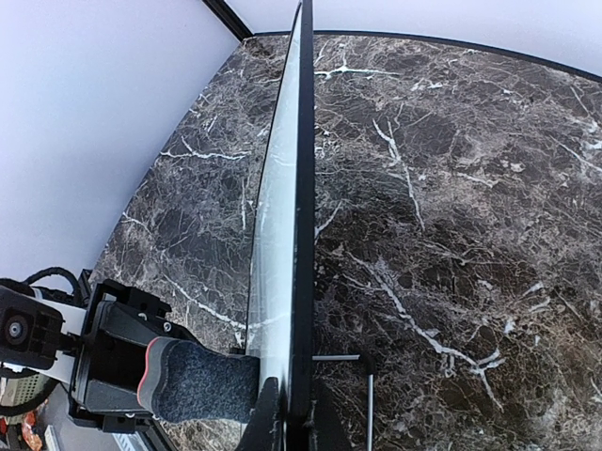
The distance between the lens and the point at (177, 416) is 12 cm.
The point at (515, 351) has a depth from the camera of 22 cm.
Straight-line distance, the point at (294, 302) to the point at (65, 84): 70 cm.
The photo places the point at (243, 374) at a depth of 16 cm.
Given the point at (481, 219) and the point at (65, 84), the farther one from the lens is the point at (65, 84).
